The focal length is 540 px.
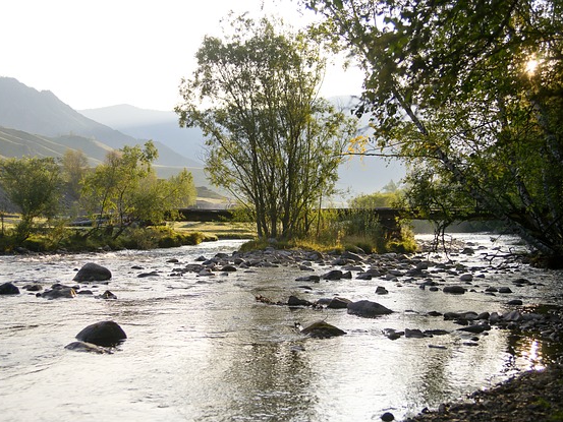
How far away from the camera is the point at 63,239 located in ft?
109

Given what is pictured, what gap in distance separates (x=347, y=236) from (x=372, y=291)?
18933 millimetres

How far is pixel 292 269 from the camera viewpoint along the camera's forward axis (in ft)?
65.9

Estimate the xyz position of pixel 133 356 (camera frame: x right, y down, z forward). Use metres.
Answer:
(-1.96, 1.93, 7.07)

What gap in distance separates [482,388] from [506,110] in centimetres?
582

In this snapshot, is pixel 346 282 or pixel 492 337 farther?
pixel 346 282

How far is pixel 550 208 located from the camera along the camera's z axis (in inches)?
623

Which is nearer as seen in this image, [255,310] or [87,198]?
[255,310]

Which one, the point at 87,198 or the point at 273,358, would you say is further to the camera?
the point at 87,198

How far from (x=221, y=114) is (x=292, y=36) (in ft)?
19.6

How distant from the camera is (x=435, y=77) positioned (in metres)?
5.75

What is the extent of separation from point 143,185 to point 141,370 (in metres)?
35.8

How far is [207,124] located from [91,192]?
1035 centimetres

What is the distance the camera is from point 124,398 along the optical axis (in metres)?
5.35

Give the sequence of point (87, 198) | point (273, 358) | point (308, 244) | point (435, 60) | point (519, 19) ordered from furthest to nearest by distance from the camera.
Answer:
point (87, 198)
point (308, 244)
point (519, 19)
point (273, 358)
point (435, 60)

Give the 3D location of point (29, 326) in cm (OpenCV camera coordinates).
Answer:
(-426, 196, 895)

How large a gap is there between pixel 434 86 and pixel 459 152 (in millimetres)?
9270

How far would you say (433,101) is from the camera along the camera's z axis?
217 inches

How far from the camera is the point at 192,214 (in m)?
44.7

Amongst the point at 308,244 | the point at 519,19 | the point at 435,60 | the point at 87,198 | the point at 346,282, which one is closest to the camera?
the point at 435,60

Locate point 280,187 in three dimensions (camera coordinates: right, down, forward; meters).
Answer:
(-0.06, -1.38, 31.70)

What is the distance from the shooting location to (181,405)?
5.16 meters

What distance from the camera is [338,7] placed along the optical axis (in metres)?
4.91
